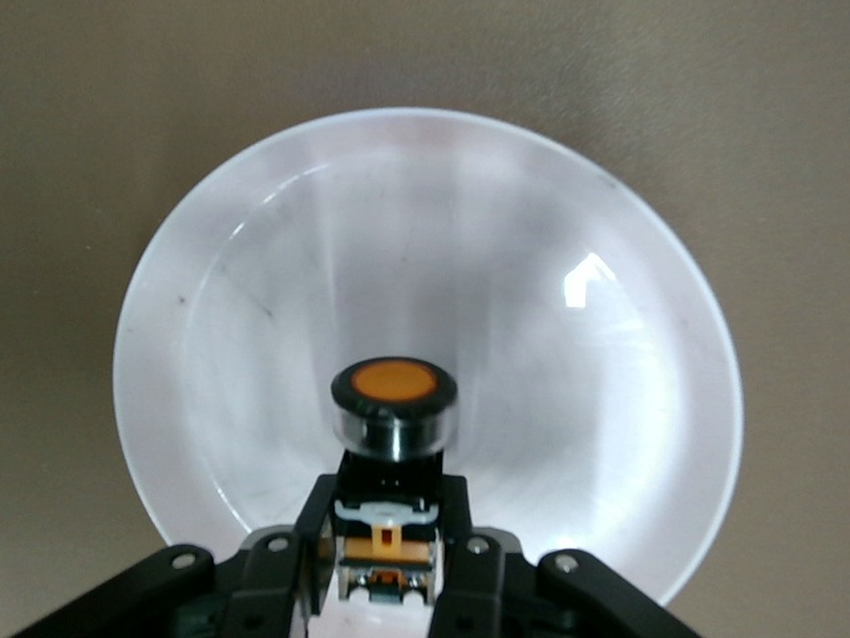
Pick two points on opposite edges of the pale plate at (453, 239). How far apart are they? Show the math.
Real size: about 17.9 cm
Opposite edges: (121, 314), (737, 374)
Size in pixels = sqrt((737 - 121)^2 + (374 - 314)^2) = 619 px
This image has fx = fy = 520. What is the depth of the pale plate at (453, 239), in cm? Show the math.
Distance from the camera = focal length * real size / size in pixels = 520 * 17.9 / 619 = 15.0 cm
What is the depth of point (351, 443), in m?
0.131
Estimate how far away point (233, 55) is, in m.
0.145
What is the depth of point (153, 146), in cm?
15.5
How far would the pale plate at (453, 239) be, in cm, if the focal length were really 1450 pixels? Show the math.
Distance from the camera = focal length * real size / size in pixels = 1450 * 17.9 / 619 = 41.9 cm
